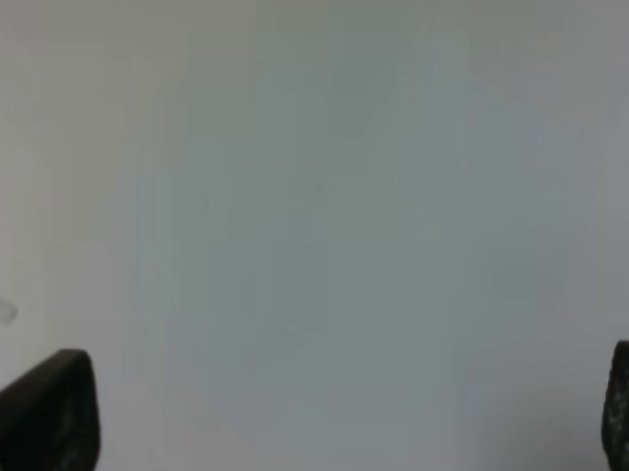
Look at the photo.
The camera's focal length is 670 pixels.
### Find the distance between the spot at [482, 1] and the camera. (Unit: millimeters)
roughly 410 millimeters

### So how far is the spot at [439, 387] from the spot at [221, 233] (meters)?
roughly 0.150 meters

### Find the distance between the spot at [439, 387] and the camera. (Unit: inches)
roughly 14.9 inches

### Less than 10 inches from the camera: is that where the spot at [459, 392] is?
no

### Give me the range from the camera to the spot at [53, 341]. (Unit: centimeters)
roughly 35.2 centimeters

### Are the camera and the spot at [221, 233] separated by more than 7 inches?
yes

